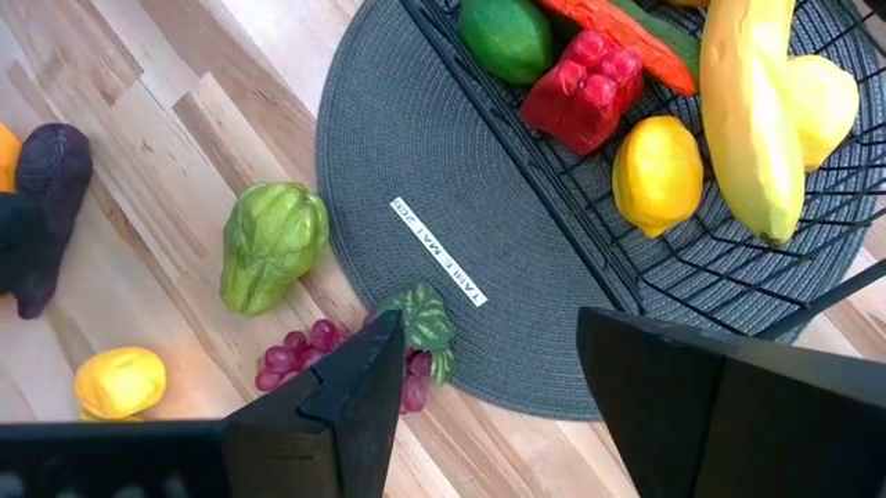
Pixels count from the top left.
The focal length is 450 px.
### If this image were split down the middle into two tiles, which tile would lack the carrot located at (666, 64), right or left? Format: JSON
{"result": "left"}

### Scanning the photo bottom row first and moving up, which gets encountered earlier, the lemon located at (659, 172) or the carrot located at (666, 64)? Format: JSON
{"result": "the lemon"}

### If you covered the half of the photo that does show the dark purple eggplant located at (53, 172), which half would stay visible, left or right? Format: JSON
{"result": "right"}

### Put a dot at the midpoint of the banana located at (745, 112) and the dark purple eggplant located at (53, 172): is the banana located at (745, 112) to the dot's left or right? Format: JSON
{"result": "right"}

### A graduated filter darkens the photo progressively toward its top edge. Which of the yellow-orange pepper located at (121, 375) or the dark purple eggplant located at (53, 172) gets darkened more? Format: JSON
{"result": "the dark purple eggplant"}

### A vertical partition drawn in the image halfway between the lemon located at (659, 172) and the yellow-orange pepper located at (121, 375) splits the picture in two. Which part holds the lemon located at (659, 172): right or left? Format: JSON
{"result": "right"}

